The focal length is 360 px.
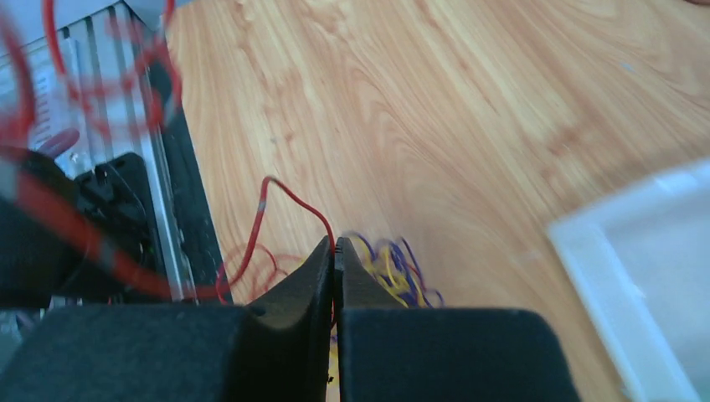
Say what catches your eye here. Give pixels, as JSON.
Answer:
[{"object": "red cable", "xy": [289, 194]}]

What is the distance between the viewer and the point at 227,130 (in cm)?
33.2

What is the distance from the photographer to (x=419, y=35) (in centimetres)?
32.6

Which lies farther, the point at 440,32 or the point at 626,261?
the point at 440,32

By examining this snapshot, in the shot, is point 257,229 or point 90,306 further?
point 257,229

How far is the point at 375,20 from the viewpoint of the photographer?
34.1 centimetres

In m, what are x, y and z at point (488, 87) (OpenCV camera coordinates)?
(0.113, -0.092, 0.297)

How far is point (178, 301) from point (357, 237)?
0.154 meters

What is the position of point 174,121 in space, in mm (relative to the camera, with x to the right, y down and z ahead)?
(-176, -77, 355)

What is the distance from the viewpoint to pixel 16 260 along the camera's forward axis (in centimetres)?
18.2

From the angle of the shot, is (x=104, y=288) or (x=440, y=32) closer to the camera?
(x=104, y=288)

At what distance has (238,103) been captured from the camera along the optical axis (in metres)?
0.339

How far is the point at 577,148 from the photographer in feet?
0.880

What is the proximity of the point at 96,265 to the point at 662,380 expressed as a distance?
1.131 ft

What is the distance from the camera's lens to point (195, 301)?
30.1 centimetres

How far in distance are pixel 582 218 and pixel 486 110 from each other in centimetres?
11.9

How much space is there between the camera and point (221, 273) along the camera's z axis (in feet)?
0.983

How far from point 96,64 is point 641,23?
0.526m
